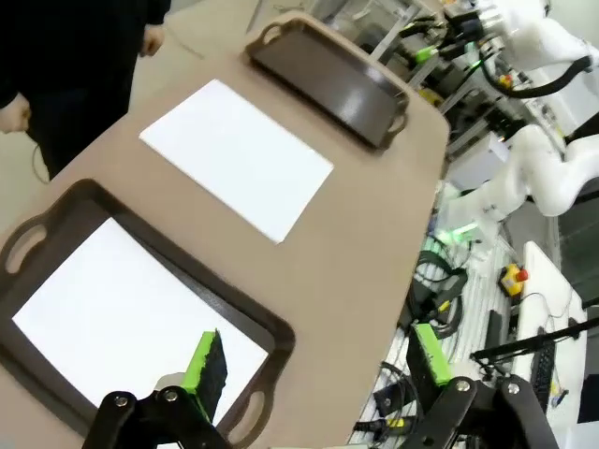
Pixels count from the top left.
Compared with the surface at [61, 300], is the surface at [428, 354] closer to the camera? Answer: Yes.
Could you estimate how far the surface at [17, 169] is from the camera in centimeters? Roughly is fine. Number only. Answer: 113
Estimate the distance that separates the surface at [199, 193] and the surface at [525, 311]. Use centimeters. Roughly is fine. Number only. Answer: 100
When you look at this picture and think about how far things are from the camera, which would you say is nearer, the surface at [525, 311] or the surface at [102, 147]? Answer: surface at [102, 147]
